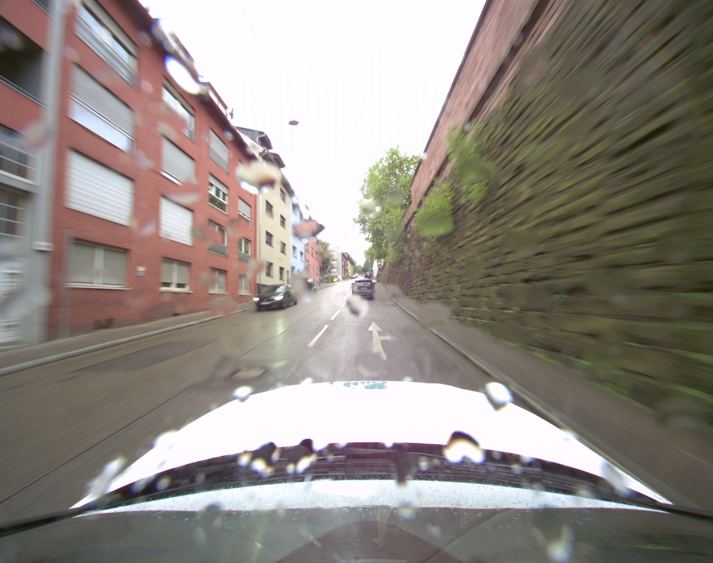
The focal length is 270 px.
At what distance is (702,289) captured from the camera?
8.78ft

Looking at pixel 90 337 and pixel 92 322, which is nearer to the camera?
pixel 90 337

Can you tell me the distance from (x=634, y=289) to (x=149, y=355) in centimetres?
858

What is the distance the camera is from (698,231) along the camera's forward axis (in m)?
2.78

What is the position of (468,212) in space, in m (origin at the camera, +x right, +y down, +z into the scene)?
(3.88, -2.41, 9.67)

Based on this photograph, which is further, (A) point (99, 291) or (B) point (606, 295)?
(A) point (99, 291)

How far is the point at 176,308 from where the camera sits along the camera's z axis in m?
12.4

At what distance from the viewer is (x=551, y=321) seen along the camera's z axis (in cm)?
466

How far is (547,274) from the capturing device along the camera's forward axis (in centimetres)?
493

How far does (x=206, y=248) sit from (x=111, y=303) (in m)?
6.24

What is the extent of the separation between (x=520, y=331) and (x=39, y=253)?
1225 cm

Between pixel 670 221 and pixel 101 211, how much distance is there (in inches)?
547

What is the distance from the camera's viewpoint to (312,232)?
4647 centimetres

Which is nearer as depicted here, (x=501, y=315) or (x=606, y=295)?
(x=606, y=295)

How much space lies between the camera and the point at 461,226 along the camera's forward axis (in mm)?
10249

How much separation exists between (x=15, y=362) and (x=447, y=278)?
1214 cm

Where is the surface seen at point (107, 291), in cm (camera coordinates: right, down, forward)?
(-869, 39, 913)

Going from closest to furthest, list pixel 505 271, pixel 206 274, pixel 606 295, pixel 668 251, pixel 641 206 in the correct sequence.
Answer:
pixel 668 251, pixel 641 206, pixel 606 295, pixel 505 271, pixel 206 274

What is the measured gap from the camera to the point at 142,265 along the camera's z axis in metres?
10.6

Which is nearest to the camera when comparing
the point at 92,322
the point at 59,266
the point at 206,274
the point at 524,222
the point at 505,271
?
the point at 524,222

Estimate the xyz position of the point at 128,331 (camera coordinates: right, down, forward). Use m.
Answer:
(-7.89, 1.71, 9.02)

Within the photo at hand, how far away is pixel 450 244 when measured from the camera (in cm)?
1115

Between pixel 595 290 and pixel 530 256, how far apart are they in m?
1.92
